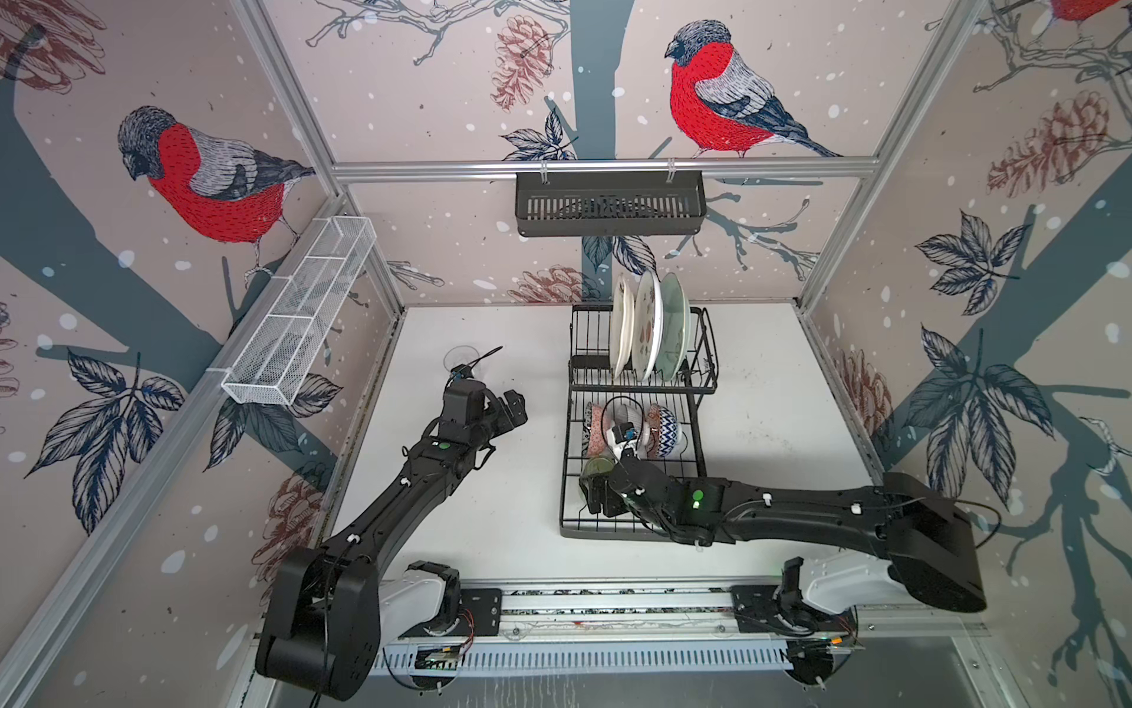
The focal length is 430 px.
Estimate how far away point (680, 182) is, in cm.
94.9
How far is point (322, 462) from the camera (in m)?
0.937
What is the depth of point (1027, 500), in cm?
63.3
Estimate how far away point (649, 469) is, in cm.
59.1
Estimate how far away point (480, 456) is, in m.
0.938
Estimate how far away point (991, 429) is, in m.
0.690
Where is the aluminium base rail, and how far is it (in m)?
(565, 629), 0.734 m
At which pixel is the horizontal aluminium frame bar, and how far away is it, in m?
(341, 170), 0.941 m
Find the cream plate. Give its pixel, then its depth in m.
(621, 336), 0.696 m
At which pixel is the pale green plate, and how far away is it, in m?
(672, 354), 0.692 m
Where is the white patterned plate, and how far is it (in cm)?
(650, 348), 69.2 cm
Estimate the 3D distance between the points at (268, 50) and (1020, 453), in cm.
140.0
